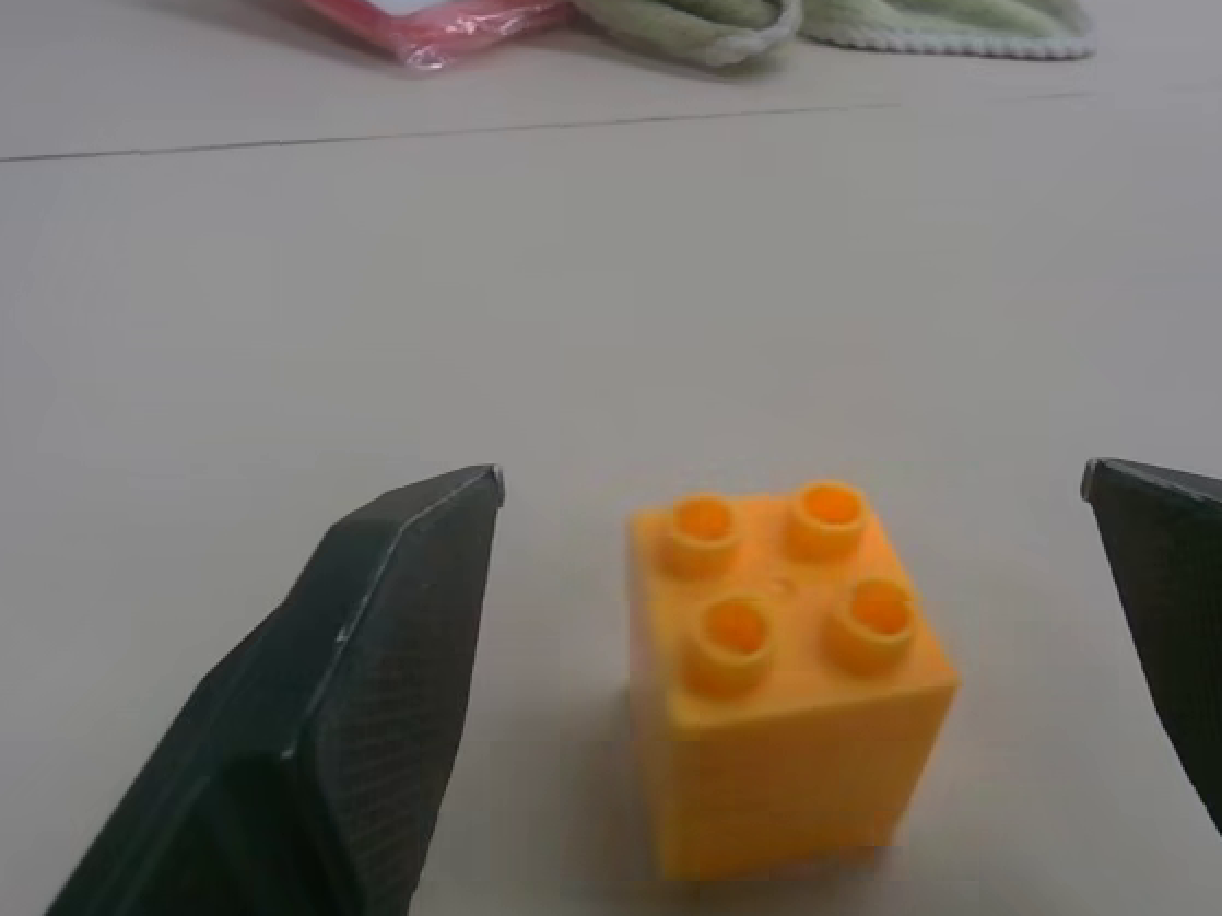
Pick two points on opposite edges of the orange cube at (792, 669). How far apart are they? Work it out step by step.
True span ≈ 4.5 cm
Opposite edges: (774, 497), (813, 862)
Apparent span = √((813 - 774)² + (862 - 497)²) = 367 px
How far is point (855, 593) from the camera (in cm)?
9.1
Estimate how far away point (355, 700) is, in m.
0.06
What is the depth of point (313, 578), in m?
0.07
